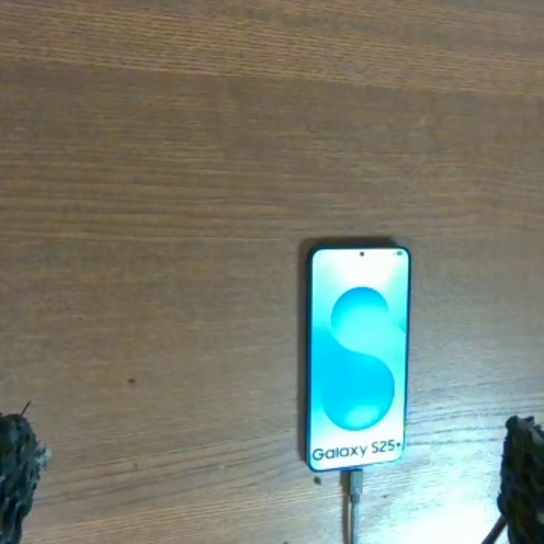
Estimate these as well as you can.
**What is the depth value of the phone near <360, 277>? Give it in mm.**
337 millimeters.

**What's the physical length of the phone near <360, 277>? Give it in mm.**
It comes to about 157 millimeters.

